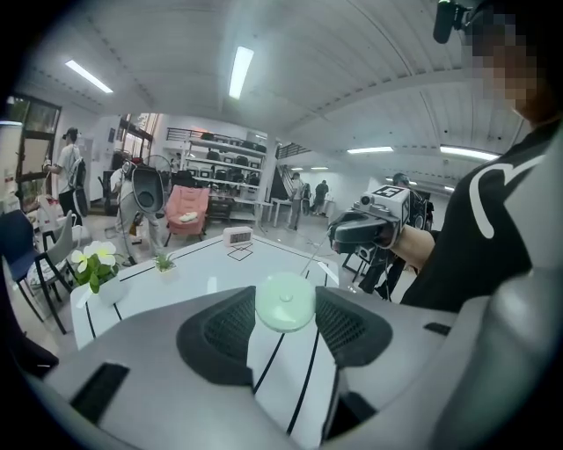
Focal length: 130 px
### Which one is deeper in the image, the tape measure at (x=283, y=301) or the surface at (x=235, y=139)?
The surface at (x=235, y=139)

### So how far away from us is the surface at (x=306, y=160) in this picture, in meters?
5.582 meters

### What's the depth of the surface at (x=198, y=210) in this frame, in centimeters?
190.8 centimeters

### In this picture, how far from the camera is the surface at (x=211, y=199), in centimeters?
277.4 centimeters

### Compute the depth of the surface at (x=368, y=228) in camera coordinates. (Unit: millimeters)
189 millimeters

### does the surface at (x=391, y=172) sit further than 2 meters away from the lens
Yes

